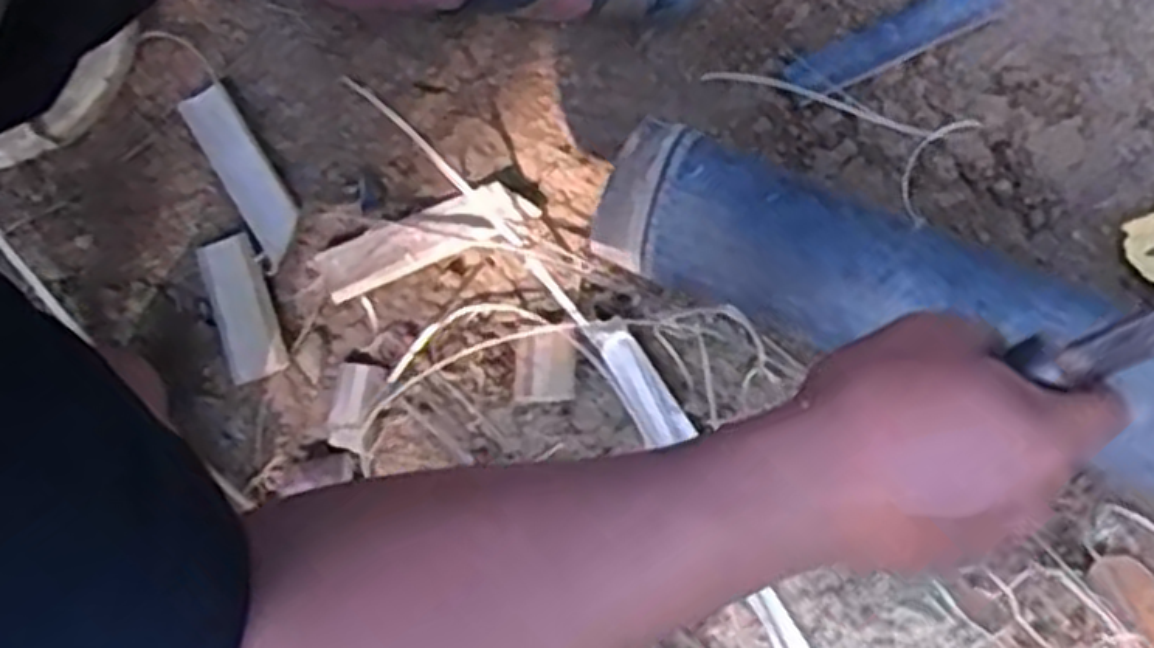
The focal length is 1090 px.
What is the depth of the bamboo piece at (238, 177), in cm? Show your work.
Endpoints: (198, 93), (288, 249)
Physical size ≈ 12.3 cm
Size in pixels = √((288 − 198)² + (249 − 93)²) = 180 px
Distance = focal length × physical size ÷ size in pixels = 1090 × 12.3 ÷ 180 = 74.5 cm
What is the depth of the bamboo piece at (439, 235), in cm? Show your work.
Endpoints: (321, 282), (524, 197)
Physical size ≈ 14.5 cm
Size in pixels = √((524 − 321)² + (282 − 197)²) = 220 px
Distance = focal length × physical size ÷ size in pixels = 1090 × 14.5 ÷ 220 = 71.8 cm
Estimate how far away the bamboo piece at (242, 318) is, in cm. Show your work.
Endpoints: (222, 238), (263, 378)
Physical size ≈ 9.6 cm
Size in pixels = √((263 − 222)² + (378 − 238)²) = 146 px
Distance = focal length × physical size ÷ size in pixels = 1090 × 9.6 ÷ 146 = 71.7 cm
